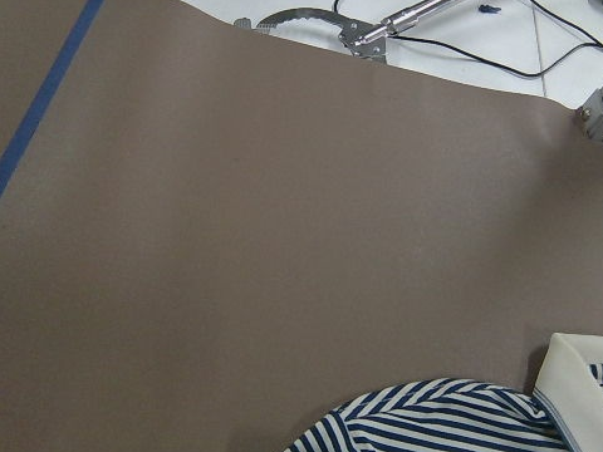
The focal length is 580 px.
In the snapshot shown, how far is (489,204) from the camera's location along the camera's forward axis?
0.381m

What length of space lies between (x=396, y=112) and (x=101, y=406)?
262 millimetres

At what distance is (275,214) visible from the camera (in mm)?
349

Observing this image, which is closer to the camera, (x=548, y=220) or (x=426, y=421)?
(x=426, y=421)

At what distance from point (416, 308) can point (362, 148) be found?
114 mm

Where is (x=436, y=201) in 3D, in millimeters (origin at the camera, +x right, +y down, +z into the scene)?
(88, -16, 375)

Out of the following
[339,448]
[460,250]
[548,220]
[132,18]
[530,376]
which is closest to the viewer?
[339,448]

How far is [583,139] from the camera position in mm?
424

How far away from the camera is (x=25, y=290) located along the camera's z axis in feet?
0.993

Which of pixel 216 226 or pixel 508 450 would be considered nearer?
pixel 508 450

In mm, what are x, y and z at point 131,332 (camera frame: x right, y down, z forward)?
(-85, 53, 301)

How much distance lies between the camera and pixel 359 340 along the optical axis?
319 mm

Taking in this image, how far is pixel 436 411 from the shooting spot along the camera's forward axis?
303 mm

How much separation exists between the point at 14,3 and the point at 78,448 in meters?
0.293

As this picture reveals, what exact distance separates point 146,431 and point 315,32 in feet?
1.362

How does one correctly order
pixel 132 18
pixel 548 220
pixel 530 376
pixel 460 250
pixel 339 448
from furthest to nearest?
pixel 132 18 > pixel 548 220 > pixel 460 250 > pixel 530 376 > pixel 339 448

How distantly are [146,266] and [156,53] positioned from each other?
15.9 centimetres

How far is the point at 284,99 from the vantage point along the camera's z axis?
0.395m

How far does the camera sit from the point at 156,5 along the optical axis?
41.8cm

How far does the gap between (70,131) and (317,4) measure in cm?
35.1

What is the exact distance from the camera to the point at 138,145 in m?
0.357

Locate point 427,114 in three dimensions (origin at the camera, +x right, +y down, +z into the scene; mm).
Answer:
(91, -80, 412)

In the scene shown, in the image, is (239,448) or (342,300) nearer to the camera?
(239,448)
